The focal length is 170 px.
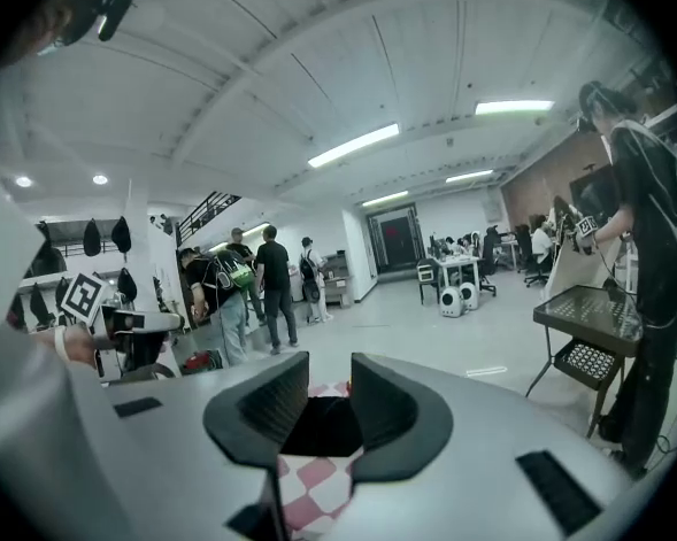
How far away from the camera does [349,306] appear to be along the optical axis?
4023 mm

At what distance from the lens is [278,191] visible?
320.3 cm

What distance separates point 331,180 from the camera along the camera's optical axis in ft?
11.524

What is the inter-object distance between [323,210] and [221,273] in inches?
132.87

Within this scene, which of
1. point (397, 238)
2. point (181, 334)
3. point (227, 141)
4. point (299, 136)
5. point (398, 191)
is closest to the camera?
point (227, 141)

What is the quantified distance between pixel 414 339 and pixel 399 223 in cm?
414.7

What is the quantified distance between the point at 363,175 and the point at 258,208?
8.769 feet

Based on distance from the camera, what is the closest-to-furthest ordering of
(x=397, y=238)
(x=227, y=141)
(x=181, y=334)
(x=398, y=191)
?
1. (x=227, y=141)
2. (x=181, y=334)
3. (x=398, y=191)
4. (x=397, y=238)

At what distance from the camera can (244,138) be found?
1688mm

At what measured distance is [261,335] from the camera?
2.675 m

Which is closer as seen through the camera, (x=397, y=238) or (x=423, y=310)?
(x=423, y=310)

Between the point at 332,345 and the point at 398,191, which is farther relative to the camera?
the point at 398,191

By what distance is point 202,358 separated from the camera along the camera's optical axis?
1.401 meters

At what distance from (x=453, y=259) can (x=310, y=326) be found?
2912 mm

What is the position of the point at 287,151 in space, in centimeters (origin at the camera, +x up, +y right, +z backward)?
(178.5, -73.9, -220.3)

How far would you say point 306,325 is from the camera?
327.2cm

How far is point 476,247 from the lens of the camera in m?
3.403

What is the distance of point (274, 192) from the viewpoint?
3.254 m

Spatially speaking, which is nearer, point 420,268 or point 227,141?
point 227,141

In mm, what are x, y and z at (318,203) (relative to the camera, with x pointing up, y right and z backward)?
(1719, -495, -4247)

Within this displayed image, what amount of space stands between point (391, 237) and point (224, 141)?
16.059 feet

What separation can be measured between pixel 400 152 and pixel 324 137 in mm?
1549

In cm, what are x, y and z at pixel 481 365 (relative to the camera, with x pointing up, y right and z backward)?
(-83.7, 126.2, -116.7)
